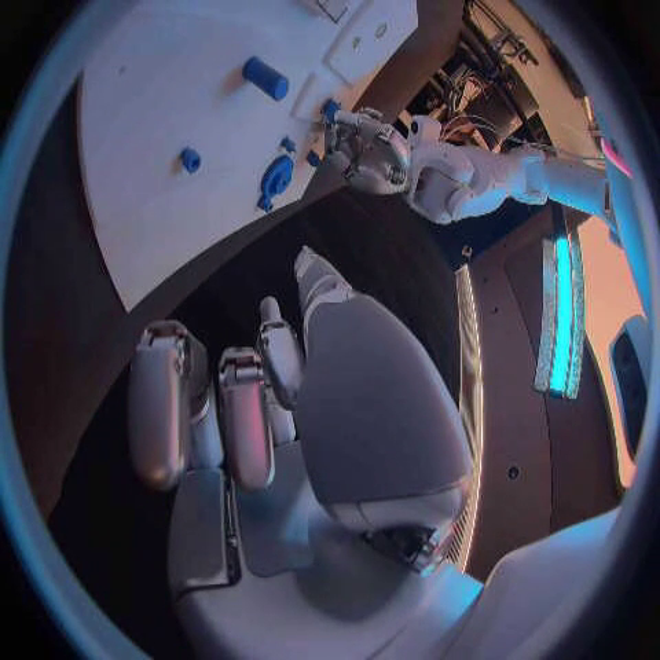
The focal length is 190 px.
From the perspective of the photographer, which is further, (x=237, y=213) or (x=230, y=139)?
(x=237, y=213)

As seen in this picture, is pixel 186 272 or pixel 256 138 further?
pixel 186 272

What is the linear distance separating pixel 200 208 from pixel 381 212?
5.334 feet

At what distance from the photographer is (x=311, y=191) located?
17.13 inches

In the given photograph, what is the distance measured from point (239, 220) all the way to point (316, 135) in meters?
0.171

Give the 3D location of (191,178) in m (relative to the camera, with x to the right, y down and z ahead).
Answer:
(-0.119, -0.109, 0.119)

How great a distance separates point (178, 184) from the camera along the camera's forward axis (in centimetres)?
11.0

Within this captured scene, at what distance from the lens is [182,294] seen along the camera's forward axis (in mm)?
248

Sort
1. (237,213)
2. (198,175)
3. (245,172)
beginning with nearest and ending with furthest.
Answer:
(198,175), (245,172), (237,213)

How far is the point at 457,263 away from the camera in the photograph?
89.95 inches

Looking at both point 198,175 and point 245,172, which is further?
point 245,172

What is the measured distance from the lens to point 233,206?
214 mm

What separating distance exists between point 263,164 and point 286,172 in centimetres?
4.7

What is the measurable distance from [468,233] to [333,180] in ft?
8.679

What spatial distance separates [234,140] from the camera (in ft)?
0.427

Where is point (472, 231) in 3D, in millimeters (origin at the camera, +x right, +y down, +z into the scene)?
(2110, -1126, 2016)

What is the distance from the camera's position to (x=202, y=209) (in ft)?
0.540

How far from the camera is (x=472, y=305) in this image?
176.2 centimetres

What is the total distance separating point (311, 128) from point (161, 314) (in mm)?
321

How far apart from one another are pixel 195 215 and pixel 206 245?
64 millimetres

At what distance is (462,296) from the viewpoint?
6.441ft

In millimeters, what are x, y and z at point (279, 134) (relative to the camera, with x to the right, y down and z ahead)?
(-56, -196, 179)

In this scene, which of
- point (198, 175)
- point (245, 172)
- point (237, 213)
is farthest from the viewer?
point (237, 213)
